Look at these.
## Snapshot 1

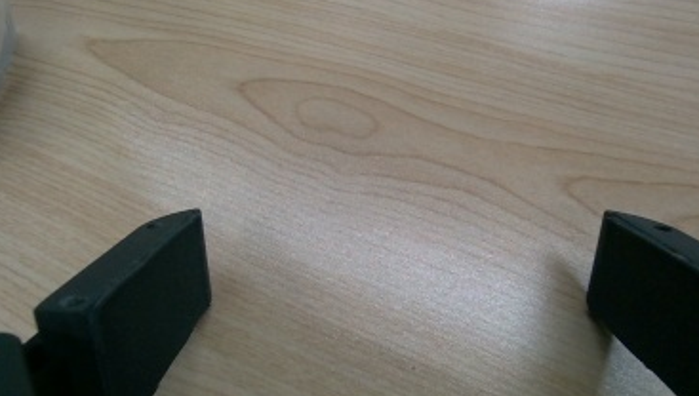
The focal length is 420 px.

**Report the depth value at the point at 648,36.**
5.3in

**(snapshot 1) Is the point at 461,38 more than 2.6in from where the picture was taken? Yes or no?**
yes

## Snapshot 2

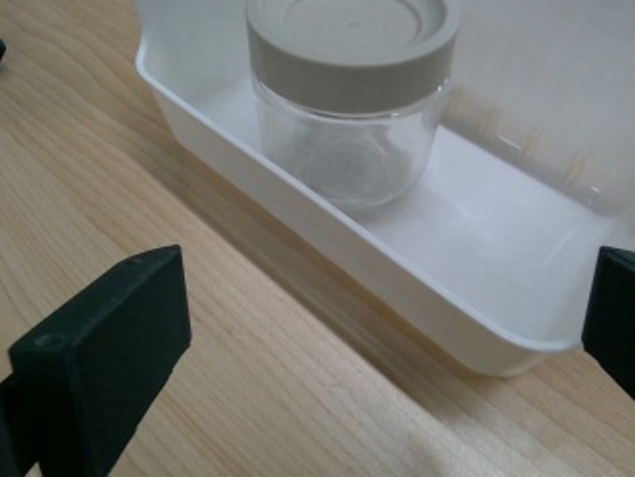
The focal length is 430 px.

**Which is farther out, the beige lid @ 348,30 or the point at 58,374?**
the beige lid @ 348,30

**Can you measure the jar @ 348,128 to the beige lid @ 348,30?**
1.4in

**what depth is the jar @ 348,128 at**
6.2in

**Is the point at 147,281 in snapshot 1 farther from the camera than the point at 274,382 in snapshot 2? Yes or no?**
no

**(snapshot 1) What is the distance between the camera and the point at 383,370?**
3.5in

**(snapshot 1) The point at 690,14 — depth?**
5.4in

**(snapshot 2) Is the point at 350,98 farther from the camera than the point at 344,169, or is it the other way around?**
the point at 344,169

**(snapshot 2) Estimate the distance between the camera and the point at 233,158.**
7.4in

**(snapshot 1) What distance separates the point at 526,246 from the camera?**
4.0in

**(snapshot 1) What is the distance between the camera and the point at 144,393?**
2.6in

